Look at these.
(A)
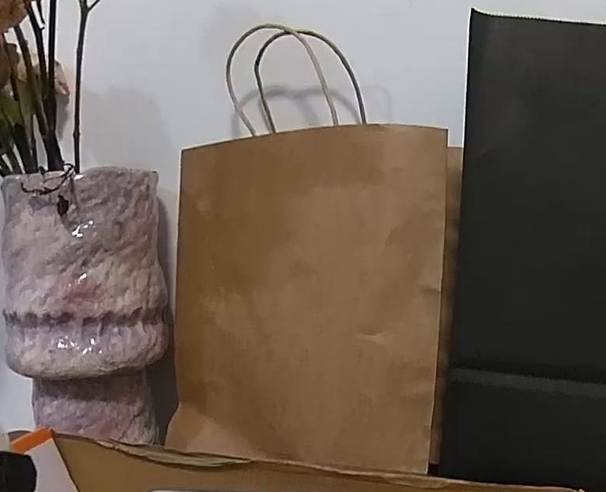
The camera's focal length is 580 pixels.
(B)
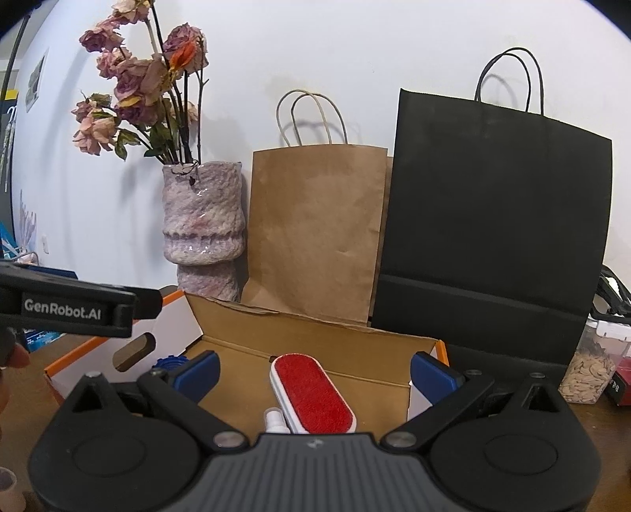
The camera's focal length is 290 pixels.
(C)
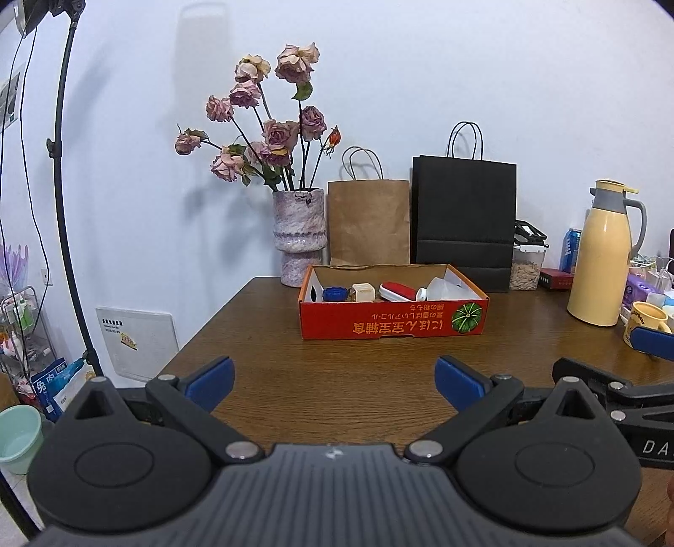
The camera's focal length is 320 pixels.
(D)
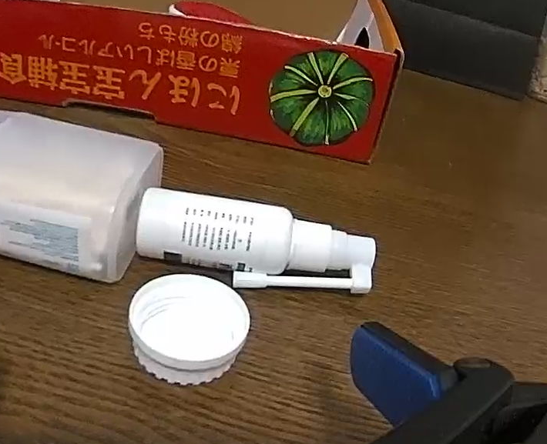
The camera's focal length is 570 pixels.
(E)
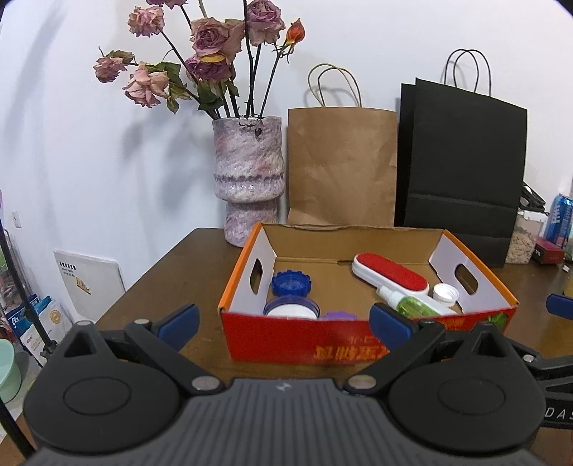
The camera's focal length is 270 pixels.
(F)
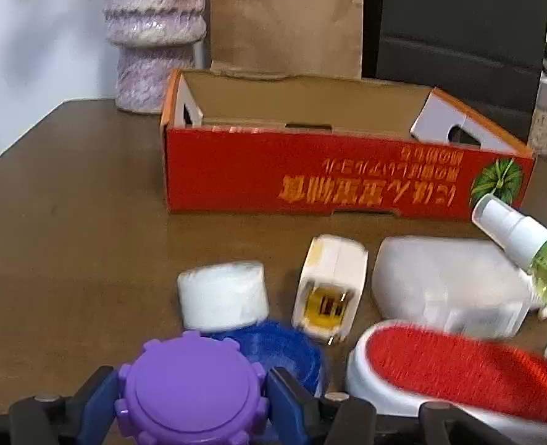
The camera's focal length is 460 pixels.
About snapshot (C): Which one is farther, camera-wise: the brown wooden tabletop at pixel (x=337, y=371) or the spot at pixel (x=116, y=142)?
That would be the spot at pixel (x=116, y=142).
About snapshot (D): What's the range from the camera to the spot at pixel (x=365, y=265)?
0.235 m from the camera.
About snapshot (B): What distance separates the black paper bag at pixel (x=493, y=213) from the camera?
0.242 m from the camera.
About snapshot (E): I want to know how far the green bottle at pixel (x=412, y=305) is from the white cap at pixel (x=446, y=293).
~0.085 m
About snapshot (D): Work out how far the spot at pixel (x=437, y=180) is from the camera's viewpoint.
About 0.340 m from the camera.
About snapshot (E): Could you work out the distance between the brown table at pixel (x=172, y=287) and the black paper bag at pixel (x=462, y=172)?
It's about 0.515 m.
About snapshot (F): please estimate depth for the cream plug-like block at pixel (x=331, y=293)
I'd estimate 0.231 m.
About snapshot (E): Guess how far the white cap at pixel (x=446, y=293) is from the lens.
I'd say 0.329 m.
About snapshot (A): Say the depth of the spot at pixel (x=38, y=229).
Somewhere near 0.375 m.
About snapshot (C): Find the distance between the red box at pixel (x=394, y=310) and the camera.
I'd say 0.503 m.
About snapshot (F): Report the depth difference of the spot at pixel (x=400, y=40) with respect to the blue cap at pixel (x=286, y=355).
I'd say 0.334 m.
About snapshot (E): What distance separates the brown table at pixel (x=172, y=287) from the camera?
0.379 m or so.
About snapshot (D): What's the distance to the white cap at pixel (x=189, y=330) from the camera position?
Estimated at 0.184 m.
